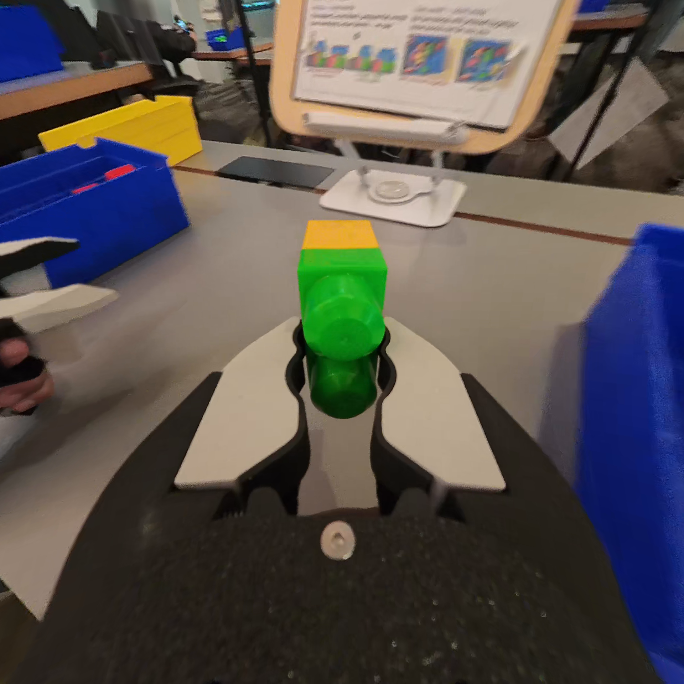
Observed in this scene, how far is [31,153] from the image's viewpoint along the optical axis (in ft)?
2.001

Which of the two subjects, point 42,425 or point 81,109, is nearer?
point 42,425

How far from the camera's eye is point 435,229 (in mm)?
436

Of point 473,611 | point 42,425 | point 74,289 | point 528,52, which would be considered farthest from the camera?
point 528,52

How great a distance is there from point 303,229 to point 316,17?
0.813ft

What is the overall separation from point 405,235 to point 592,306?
247mm

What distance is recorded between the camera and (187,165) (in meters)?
0.667

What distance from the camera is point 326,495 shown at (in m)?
0.219

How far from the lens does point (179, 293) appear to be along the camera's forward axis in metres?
0.378

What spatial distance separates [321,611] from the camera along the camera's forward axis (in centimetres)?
4.2

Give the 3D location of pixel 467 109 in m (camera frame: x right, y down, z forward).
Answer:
(0.141, -0.263, 0.324)

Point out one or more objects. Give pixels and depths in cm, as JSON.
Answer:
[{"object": "orange block", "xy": [340, 235], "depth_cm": 12.4}, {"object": "grey table", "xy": [481, 296], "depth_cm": 34.2}]

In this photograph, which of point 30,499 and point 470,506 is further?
point 30,499

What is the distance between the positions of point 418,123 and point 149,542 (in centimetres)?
41.9

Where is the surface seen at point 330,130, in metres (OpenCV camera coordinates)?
(-0.016, -0.281, 0.381)

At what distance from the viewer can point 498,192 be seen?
496 millimetres

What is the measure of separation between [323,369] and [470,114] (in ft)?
1.232

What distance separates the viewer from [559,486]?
61 millimetres
